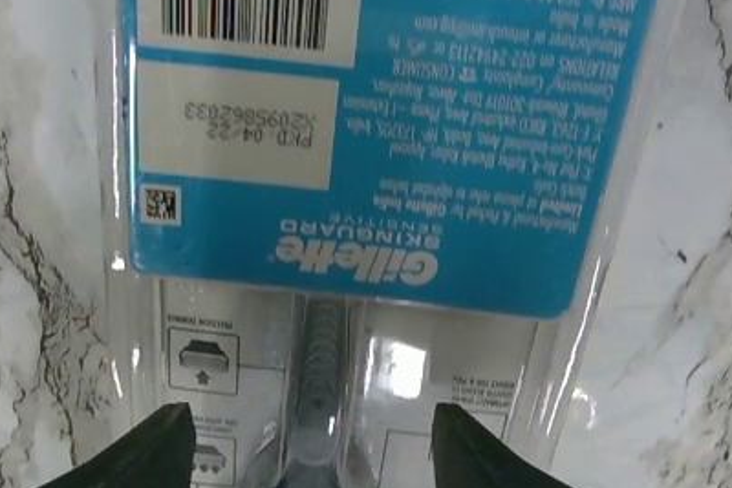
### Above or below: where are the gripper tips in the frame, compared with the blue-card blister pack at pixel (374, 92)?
below

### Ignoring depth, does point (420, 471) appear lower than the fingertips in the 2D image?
yes

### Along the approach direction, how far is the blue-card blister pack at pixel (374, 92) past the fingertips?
19 millimeters

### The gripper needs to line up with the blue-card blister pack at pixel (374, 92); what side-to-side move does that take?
right by 12 millimeters

